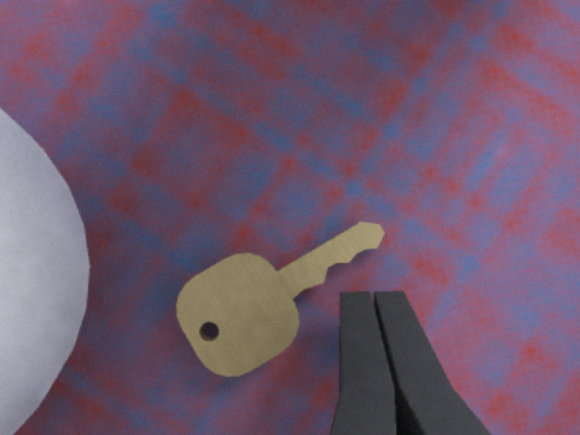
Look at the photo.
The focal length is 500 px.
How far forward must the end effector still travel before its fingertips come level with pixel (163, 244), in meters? 0.008 meters
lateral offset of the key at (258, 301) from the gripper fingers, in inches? 0.9 inches to the left
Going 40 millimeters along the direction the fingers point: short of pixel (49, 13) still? No
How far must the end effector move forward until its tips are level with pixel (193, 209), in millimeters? 12 millimeters
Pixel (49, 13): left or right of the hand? Left
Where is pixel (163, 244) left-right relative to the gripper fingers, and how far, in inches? 1.7 inches to the left
